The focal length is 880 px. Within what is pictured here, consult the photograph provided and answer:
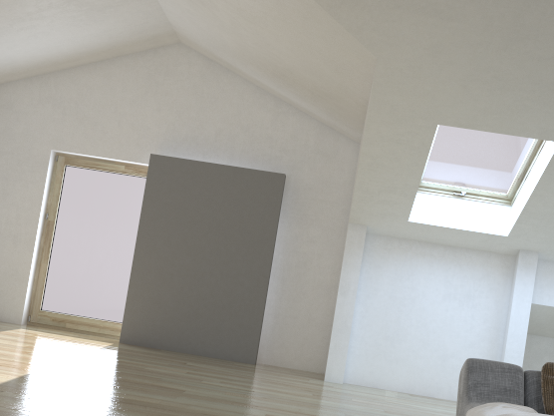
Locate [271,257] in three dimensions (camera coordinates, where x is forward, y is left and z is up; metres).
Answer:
(10.26, 0.06, -0.58)

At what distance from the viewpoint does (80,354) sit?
319 inches

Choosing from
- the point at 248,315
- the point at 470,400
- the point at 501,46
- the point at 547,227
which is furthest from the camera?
the point at 248,315

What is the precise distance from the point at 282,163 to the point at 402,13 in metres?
4.36

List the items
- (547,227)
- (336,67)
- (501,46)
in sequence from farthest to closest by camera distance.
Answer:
(547,227)
(336,67)
(501,46)

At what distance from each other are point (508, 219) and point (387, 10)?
139 inches

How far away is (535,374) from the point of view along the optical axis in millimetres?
3071

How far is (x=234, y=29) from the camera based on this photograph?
876 cm

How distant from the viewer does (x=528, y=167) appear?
8640 millimetres

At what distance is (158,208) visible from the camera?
34.1 feet

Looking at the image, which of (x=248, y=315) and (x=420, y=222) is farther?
(x=248, y=315)

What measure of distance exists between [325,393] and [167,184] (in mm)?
3543

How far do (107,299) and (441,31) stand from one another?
590cm

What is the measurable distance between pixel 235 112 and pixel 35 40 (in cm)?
244

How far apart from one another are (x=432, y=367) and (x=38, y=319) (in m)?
4.82

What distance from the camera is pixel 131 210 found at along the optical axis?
35.9ft

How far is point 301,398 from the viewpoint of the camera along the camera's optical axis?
23.9 feet

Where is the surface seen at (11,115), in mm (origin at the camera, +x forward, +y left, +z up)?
(10950, 3247, 1127)

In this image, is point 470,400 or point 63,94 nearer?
point 470,400

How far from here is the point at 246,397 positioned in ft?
22.2

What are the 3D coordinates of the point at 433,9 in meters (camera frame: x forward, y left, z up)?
(6.41, -1.12, 1.42)

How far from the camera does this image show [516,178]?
29.2 feet

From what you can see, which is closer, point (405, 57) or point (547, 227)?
point (405, 57)
